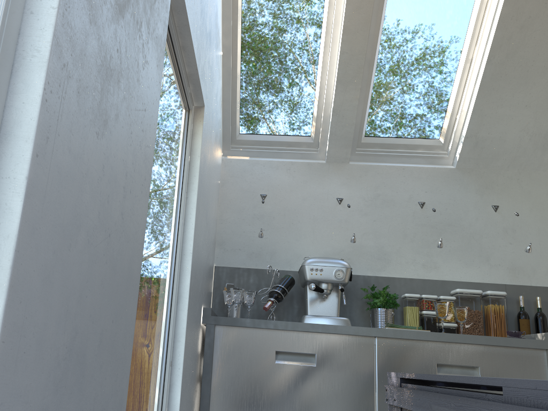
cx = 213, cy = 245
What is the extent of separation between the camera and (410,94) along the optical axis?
11.4 feet

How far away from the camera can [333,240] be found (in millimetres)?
3511

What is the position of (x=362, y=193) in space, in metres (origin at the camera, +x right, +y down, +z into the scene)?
(1.13, -0.40, 3.58)

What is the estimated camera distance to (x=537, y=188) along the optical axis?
11.5 feet

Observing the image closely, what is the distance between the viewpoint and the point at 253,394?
276 centimetres

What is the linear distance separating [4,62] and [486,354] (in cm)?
291

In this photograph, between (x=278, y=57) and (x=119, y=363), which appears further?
(x=278, y=57)

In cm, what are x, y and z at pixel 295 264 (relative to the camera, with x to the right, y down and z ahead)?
(59, 14, 349)

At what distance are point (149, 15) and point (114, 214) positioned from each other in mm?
608

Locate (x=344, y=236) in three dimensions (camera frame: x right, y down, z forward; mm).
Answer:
(967, -69, 3512)

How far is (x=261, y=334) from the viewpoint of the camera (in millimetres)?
2846

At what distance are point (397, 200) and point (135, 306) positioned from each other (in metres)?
2.81

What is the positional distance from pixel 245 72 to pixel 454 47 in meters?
1.47

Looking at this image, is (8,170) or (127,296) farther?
(127,296)

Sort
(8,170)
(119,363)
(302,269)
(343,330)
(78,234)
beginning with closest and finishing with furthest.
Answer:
(8,170)
(78,234)
(119,363)
(343,330)
(302,269)

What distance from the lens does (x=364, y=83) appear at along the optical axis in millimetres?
3397

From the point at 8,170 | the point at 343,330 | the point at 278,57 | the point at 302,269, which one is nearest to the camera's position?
the point at 8,170

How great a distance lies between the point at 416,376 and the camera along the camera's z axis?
46.4 inches

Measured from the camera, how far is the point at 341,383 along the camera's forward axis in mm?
2741

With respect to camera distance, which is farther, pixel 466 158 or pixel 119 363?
pixel 466 158

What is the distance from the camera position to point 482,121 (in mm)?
3371

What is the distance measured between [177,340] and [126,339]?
3.46ft

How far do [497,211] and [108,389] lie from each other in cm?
339
